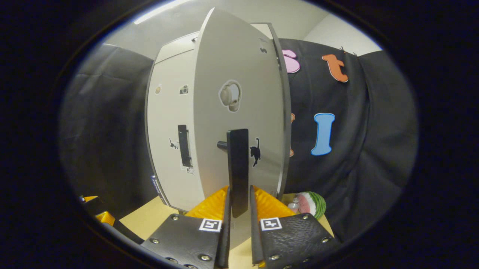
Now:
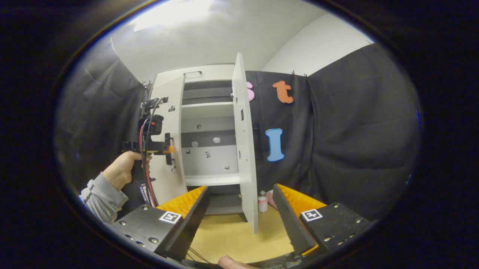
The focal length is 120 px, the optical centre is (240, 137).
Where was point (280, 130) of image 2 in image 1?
[332, 116]
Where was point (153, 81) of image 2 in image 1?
[157, 56]
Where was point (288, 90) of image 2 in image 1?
[341, 66]
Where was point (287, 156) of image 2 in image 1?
[335, 151]
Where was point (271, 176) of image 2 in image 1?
[310, 174]
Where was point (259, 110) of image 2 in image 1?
[307, 86]
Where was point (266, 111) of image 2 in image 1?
[316, 89]
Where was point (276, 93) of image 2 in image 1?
[327, 68]
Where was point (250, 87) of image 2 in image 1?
[292, 56]
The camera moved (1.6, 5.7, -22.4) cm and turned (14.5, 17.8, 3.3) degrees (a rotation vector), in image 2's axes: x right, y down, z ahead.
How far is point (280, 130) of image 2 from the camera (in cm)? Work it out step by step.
Match in image 1: (332, 116)
Lens distortion: too large to triangulate
Depth ≈ 90.1 cm
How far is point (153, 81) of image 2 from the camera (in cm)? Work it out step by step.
Match in image 1: (157, 56)
Lens distortion: too large to triangulate
Depth ≈ 50.1 cm
